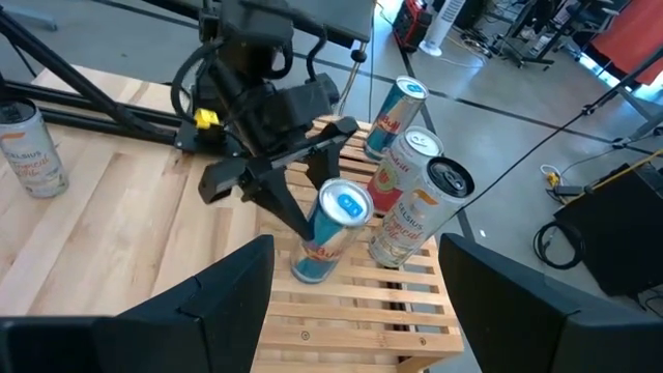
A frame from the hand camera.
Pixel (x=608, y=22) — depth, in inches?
175.3 in from the camera.
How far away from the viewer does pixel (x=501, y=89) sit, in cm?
The camera is 348.8 cm from pixel (x=501, y=89).
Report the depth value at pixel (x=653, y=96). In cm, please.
Depth: 372.1 cm.
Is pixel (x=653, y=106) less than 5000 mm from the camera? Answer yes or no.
yes
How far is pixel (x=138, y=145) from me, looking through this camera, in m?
Estimated at 0.647 m.
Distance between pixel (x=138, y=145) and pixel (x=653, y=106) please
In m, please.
approx 4.658 m
